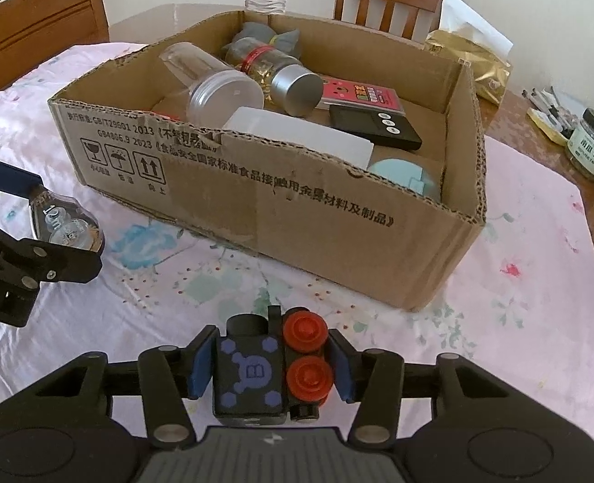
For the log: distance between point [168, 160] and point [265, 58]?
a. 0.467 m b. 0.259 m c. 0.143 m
c. 0.143 m
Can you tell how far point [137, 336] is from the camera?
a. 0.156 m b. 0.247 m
a. 0.156 m
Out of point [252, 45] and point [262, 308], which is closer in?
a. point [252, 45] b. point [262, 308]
b. point [262, 308]
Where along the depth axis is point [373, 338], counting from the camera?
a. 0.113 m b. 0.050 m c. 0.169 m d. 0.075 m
c. 0.169 m
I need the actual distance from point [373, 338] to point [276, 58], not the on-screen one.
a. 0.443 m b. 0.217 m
b. 0.217 m
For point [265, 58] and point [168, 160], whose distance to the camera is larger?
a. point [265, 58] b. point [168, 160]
a. point [265, 58]
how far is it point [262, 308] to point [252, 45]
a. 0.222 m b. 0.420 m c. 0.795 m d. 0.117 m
a. 0.222 m
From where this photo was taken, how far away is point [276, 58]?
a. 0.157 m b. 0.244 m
b. 0.244 m
